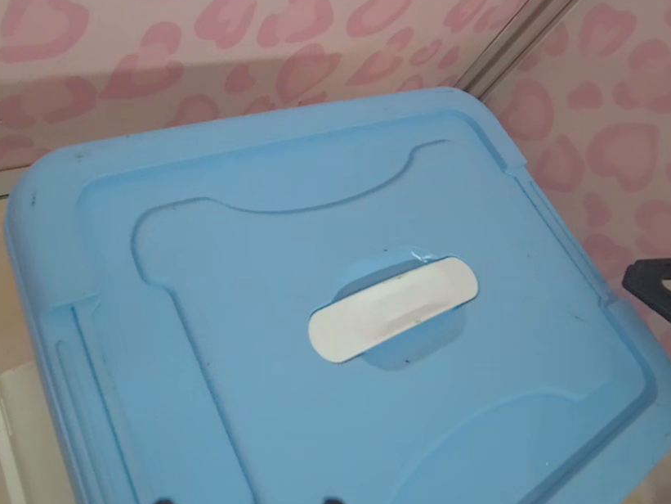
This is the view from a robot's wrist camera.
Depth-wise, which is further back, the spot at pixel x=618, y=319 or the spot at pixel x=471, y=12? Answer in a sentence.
Comparing the spot at pixel x=471, y=12 and the spot at pixel x=618, y=319, the more distant object is the spot at pixel x=471, y=12.
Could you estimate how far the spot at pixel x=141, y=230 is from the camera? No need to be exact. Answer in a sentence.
From where the picture was taken, the spot at pixel x=141, y=230 is about 23 centimeters away.
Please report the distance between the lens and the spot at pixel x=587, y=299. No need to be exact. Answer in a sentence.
From where the picture was taken, the spot at pixel x=587, y=299 is about 36 centimeters away.
